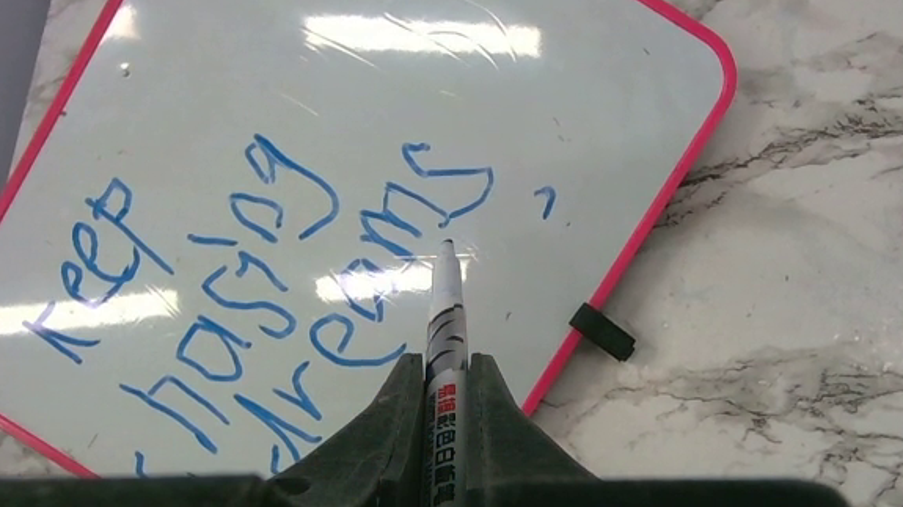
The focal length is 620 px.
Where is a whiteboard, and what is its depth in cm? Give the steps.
Position in the image: (308, 94)
Opposite edges: (80, 59), (565, 359)
Span in the image = √((565 − 80)² + (359 − 59)²) = 570 px
True span ≈ 27.7 cm
Depth = focal length × true span ÷ span in the image = 620 × 27.7 ÷ 570 = 30.1 cm
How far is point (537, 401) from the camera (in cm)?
30.0
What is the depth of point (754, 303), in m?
0.289
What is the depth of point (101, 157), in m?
0.300
